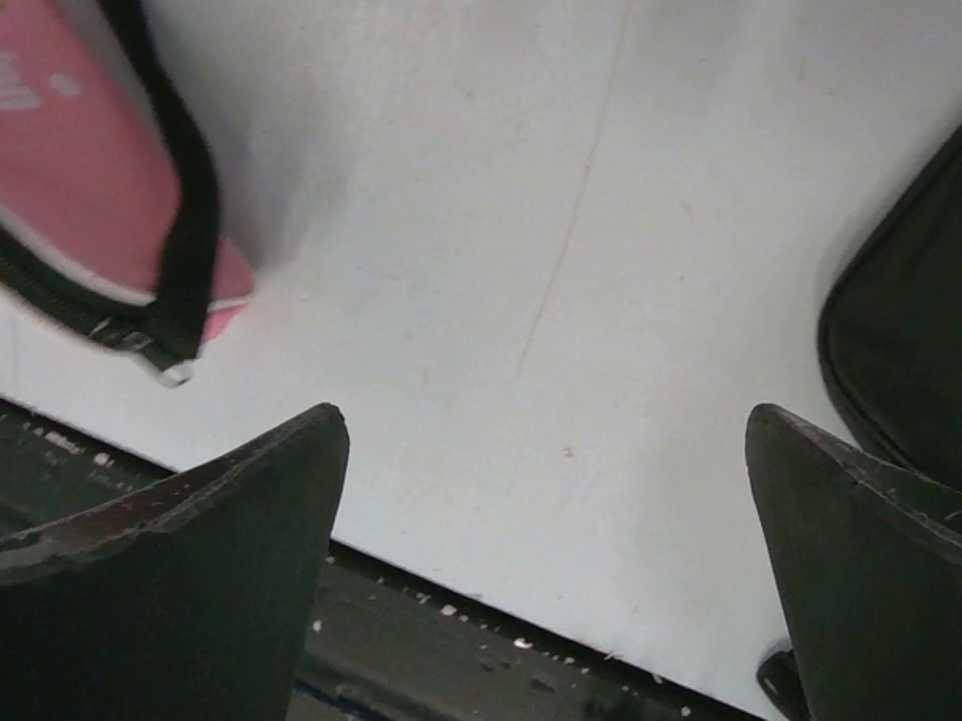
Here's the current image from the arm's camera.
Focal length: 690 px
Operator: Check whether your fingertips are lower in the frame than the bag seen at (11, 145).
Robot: Yes.
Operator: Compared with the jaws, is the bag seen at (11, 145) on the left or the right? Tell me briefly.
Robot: My answer: left.
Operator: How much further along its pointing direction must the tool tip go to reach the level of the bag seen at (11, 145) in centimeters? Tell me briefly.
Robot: About 9.8 cm, forward only.
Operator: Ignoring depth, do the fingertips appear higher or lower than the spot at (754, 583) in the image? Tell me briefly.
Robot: The fingertips are higher in the image.
